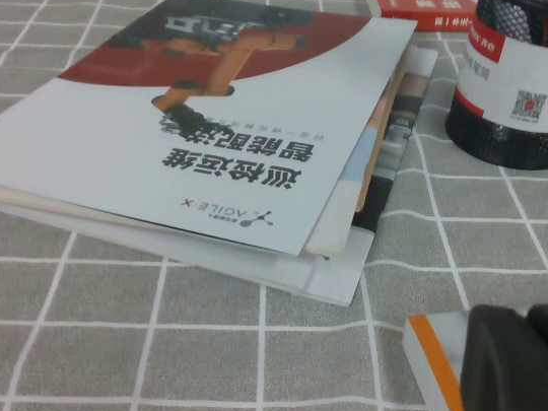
Operator: How far back from the lens is the surface at (116, 290)?
Robot: 28.9 centimetres
Operator: How far from the camera would you say the surface at (258, 268) is?
Robot: 29.5 centimetres
Operator: Looking at this photo, would you say the surface at (482, 404) is nearer to the camera than the surface at (408, 381)? (yes/no)
Robot: Yes
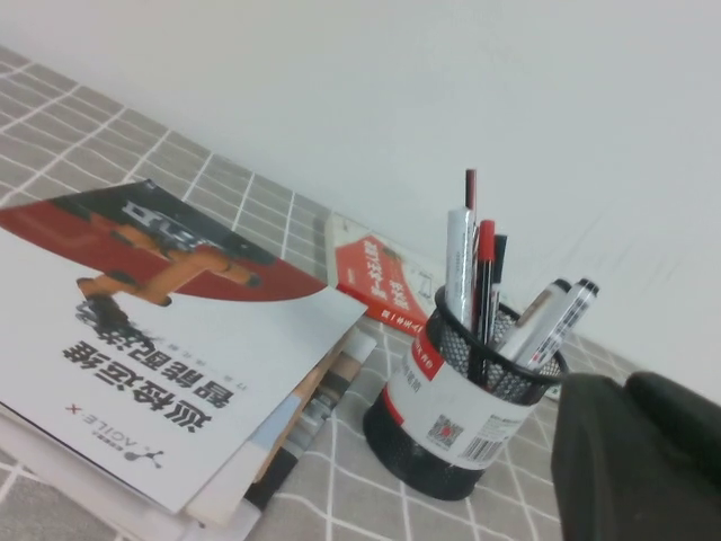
Operator: How far back from the lens is the holder at (462, 417)?
Robot: 38.7 centimetres
Operator: How far from the camera would you say the surface at (572, 512) is?
Robot: 10.7 centimetres
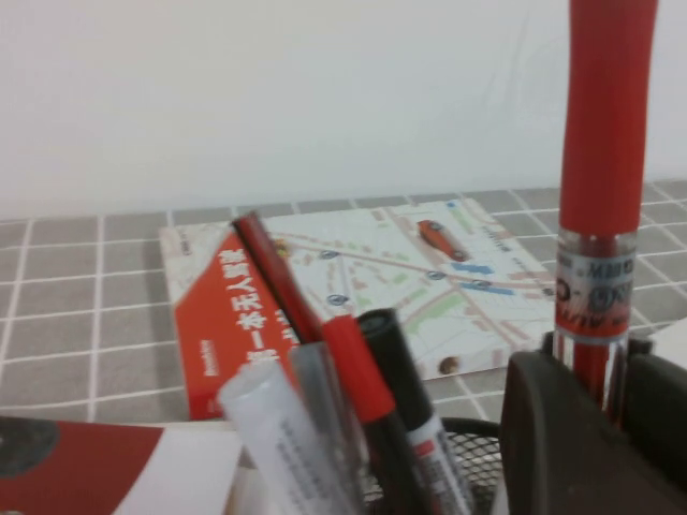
Operator: How far back from the lens is the pen at (601, 161)?
Robot: 9.2 centimetres
Operator: How far from the camera would you say the surface at (640, 484) is?
Robot: 7.1 centimetres
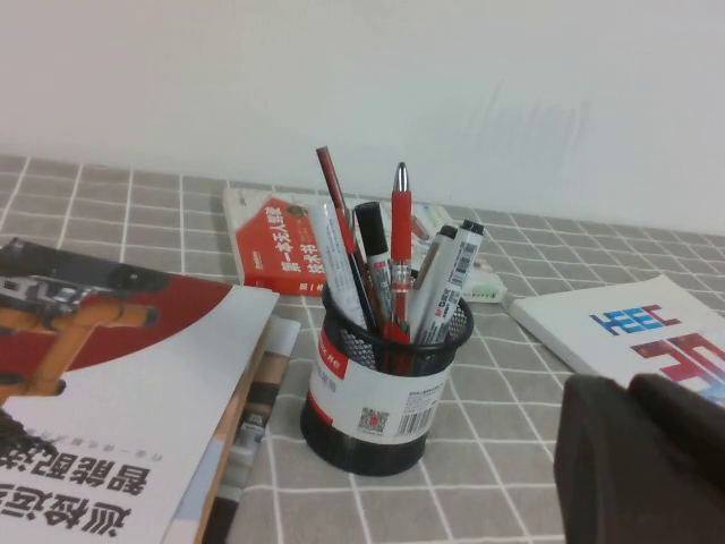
Operator: How far back from the lens is the pen holder at (383, 384)?
Robot: 38.0 centimetres
Operator: How far from the camera would you say the magazines at (113, 374) is?
Robot: 42.2 centimetres
